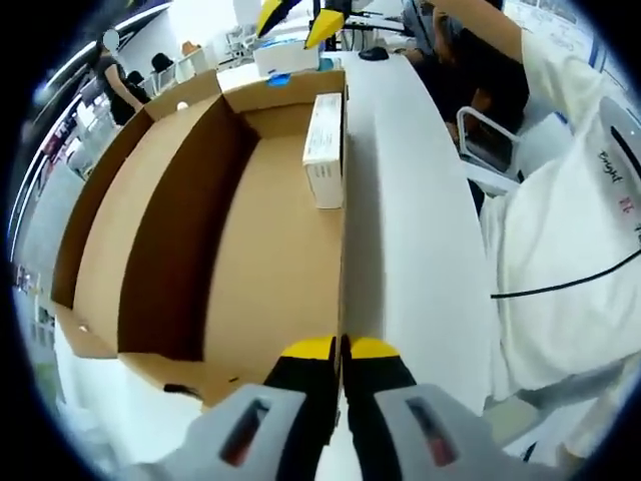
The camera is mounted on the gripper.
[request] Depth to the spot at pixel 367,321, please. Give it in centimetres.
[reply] Roughly 17.5 centimetres.
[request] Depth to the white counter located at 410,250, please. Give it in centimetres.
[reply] Roughly 19.8 centimetres.
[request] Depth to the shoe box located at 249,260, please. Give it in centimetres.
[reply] Roughly 20.5 centimetres.
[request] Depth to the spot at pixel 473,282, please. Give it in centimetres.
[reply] Roughly 18.0 centimetres.
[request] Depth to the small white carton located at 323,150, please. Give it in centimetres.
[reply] Roughly 16.1 centimetres.
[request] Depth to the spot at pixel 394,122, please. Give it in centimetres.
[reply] Roughly 28.0 centimetres.
